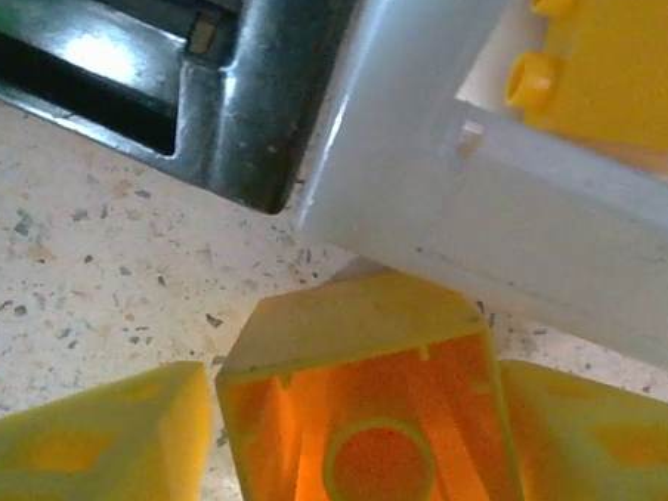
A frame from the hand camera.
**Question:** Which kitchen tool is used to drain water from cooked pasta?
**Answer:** A colander

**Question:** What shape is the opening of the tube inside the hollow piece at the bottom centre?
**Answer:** Round

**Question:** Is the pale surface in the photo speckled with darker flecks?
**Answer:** Yes, it is speckled

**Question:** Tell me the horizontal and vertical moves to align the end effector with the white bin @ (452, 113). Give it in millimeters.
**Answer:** 10 to the right, then 53 up

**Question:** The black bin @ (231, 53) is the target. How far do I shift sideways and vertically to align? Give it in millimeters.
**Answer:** 12 to the left, then 58 up

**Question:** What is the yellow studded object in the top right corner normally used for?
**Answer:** It is a toy brick used for building things by snapping pieces together.

